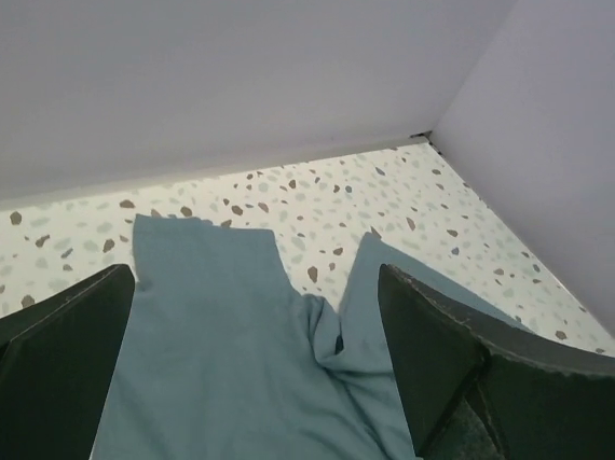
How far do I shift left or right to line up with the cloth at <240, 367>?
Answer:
Left 30 mm
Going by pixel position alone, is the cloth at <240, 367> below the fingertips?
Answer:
Yes
